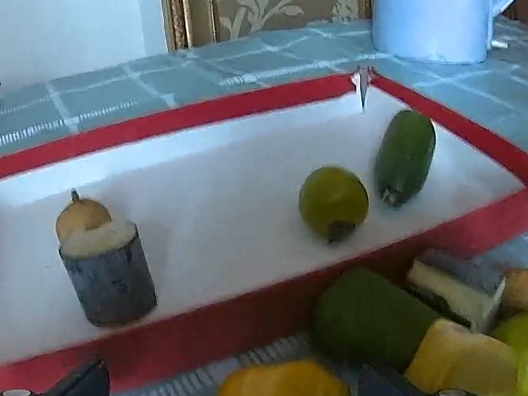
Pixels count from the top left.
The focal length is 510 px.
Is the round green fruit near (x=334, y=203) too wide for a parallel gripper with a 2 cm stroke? yes
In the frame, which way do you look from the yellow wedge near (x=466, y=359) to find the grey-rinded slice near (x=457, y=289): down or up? up
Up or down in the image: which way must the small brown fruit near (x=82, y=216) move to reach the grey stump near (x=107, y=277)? down
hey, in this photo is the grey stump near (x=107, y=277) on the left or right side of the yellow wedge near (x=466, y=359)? left
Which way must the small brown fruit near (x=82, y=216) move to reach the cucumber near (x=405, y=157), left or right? right
